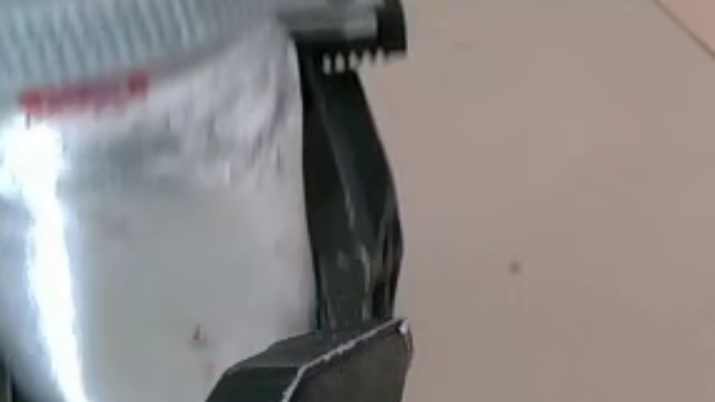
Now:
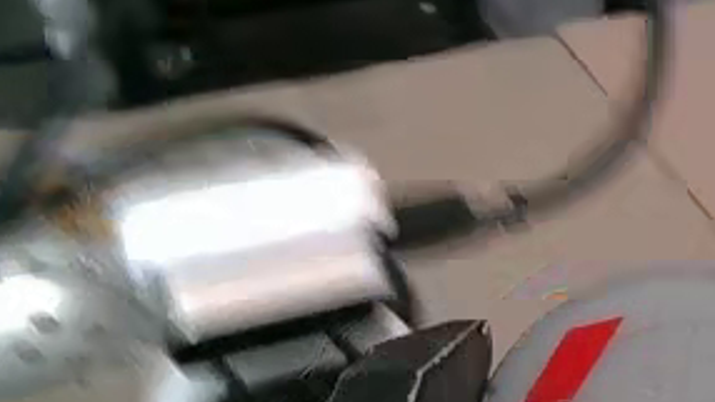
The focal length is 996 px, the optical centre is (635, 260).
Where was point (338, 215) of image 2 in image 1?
moved
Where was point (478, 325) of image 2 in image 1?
on the gripper
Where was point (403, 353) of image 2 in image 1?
on the gripper
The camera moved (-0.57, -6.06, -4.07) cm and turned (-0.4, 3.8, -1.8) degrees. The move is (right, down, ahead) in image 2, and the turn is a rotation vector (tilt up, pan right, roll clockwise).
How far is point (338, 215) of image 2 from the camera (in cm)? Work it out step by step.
Match in image 1: it moved, so can't triangulate
Depth: about 19.2 cm
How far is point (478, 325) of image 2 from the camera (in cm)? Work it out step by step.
Match in image 1: it moves with the camera, so can't triangulate
Depth: about 9.8 cm
